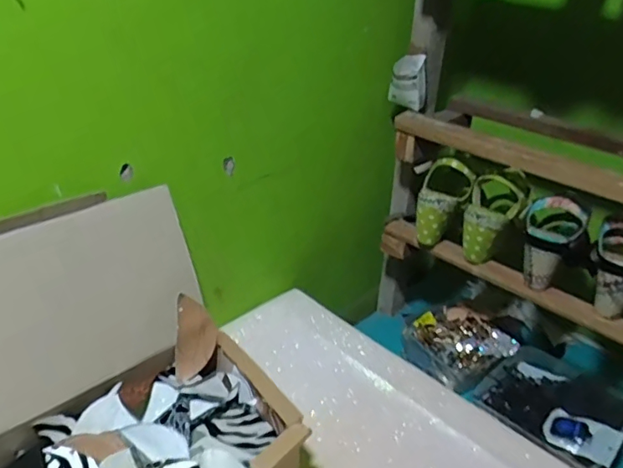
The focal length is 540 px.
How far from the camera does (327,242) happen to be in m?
1.008

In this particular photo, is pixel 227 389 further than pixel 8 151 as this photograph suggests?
Yes

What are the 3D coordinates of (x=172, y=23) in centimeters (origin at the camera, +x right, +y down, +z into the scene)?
(-15.6, -23.5, 60.5)

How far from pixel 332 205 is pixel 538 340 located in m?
0.503

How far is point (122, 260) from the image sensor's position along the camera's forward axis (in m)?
0.632

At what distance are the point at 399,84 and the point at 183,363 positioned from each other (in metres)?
0.528

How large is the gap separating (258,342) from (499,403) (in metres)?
0.384

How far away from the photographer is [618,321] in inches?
28.43

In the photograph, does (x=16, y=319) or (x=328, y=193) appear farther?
(x=328, y=193)

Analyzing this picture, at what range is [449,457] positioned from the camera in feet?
2.180

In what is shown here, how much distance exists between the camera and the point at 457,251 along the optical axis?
853mm

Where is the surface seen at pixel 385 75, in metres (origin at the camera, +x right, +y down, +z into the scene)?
(0.117, -0.250, 0.854)

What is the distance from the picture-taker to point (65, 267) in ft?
1.967

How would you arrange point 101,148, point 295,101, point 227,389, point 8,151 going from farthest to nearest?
point 295,101, point 227,389, point 101,148, point 8,151

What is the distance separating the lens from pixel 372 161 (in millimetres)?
950

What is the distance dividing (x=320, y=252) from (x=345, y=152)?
0.195 m

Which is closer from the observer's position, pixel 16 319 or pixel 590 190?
pixel 16 319

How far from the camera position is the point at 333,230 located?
1000 mm

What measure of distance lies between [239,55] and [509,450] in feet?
1.997

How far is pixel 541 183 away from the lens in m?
0.787

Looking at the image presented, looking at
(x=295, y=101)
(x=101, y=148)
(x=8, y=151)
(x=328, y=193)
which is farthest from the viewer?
(x=328, y=193)

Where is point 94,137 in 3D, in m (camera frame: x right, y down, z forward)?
(-0.234, -0.104, 0.581)

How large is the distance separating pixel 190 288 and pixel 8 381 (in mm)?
216
